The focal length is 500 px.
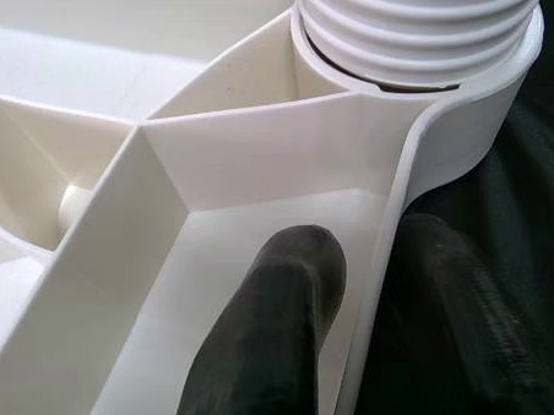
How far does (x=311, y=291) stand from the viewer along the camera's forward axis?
67mm

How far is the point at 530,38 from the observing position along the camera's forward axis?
0.10 meters

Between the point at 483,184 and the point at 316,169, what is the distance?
0.04 m

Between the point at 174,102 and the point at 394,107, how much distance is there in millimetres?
60

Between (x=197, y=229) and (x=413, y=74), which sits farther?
(x=197, y=229)

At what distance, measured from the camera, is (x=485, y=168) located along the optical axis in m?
0.13

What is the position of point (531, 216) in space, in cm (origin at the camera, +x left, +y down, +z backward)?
(-6.3, 0.2, -11.9)

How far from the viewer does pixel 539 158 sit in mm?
127

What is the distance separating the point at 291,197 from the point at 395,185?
49 millimetres

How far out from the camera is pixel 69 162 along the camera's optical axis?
0.464 feet

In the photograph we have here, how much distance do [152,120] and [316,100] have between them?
0.134 ft

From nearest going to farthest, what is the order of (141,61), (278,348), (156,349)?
(278,348) < (156,349) < (141,61)

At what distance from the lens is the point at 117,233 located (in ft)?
0.39

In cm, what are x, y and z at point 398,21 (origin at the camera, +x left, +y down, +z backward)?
(-2.2, -3.3, -8.7)

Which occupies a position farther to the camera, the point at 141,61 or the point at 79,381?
the point at 141,61

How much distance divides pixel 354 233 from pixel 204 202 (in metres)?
0.04

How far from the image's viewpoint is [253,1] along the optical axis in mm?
142

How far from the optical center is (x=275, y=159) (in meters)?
0.12

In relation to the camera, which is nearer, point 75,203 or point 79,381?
point 79,381

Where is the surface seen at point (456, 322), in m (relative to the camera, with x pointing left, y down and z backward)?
(-0.023, 0.015, -0.063)

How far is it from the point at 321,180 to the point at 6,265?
8.9cm

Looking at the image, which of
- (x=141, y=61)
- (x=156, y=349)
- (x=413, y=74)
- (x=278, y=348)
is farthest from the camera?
(x=141, y=61)

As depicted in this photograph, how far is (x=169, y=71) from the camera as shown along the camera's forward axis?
0.557 feet
